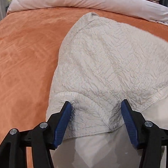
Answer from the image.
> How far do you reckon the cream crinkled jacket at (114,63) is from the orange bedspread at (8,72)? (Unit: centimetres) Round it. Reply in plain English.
Straight-line distance, the cream crinkled jacket at (114,63) to the orange bedspread at (8,72): 32 centimetres.
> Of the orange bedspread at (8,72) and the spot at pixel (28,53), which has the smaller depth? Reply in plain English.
Measured from the camera, the closer of the orange bedspread at (8,72) and the spot at pixel (28,53) is the orange bedspread at (8,72).
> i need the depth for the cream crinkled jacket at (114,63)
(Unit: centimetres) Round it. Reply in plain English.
The camera sees the cream crinkled jacket at (114,63) at a depth of 14 centimetres.
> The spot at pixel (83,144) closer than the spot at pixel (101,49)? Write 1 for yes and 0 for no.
1
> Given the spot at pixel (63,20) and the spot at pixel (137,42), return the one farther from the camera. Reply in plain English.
Of the spot at pixel (63,20) and the spot at pixel (137,42), the one farther from the camera is the spot at pixel (63,20).
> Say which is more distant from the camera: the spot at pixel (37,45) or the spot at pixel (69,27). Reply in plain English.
Comparing how far the spot at pixel (37,45) and the spot at pixel (69,27) are from the camera, the farther is the spot at pixel (69,27).
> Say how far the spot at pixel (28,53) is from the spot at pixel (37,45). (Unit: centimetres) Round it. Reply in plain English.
The vector from the spot at pixel (28,53) to the spot at pixel (37,45) has a length of 5 centimetres.
